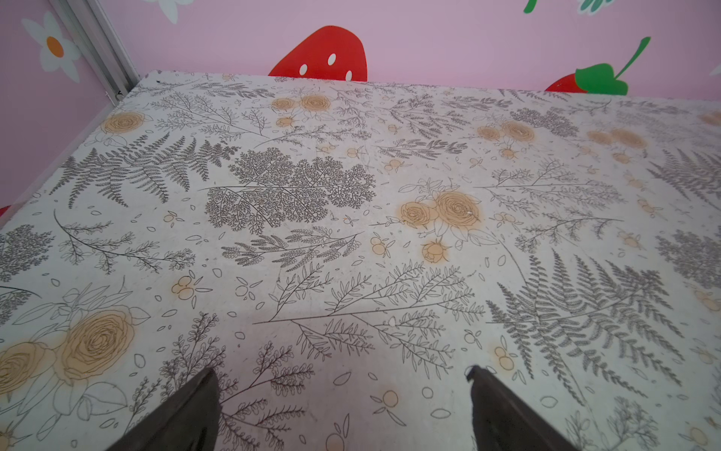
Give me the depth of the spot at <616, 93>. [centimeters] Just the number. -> 41.3
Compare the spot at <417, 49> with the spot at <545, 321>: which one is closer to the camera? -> spot at <545, 321>
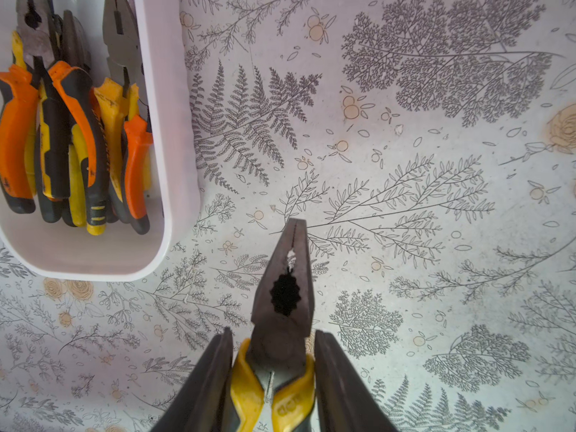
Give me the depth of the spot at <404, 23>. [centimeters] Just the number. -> 17.2
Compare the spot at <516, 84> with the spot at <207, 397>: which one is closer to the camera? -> spot at <207, 397>
